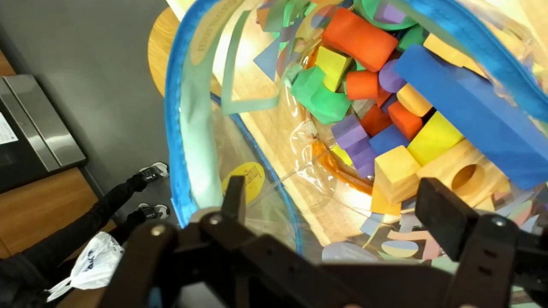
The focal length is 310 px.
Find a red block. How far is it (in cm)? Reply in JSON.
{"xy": [359, 38], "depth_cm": 34.4}
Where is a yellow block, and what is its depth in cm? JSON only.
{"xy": [434, 136], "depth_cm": 33.7}
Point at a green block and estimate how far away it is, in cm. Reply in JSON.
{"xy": [321, 96], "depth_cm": 43.4}
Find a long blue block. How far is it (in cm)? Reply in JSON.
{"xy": [470, 111], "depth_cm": 28.6}
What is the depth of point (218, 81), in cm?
30.4
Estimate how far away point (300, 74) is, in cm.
43.5
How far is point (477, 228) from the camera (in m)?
0.11
